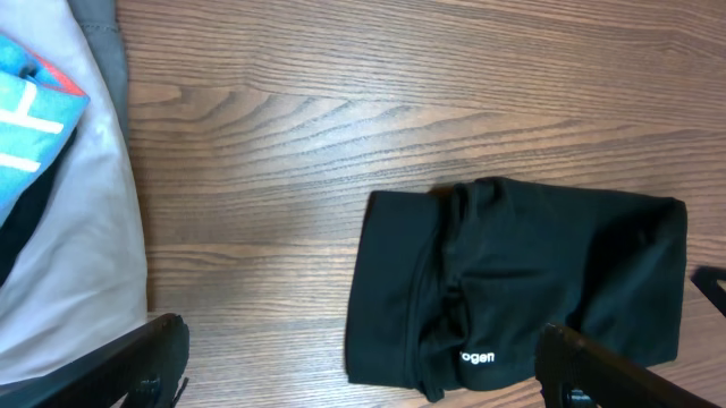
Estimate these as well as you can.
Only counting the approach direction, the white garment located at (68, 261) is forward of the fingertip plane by 114 millimeters.
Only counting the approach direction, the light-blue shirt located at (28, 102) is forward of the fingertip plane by 98 millimeters.
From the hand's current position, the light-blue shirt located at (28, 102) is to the left.
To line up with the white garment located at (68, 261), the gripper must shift left.
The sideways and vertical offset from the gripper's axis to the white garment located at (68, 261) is 180 millimeters to the left and 57 millimeters down.
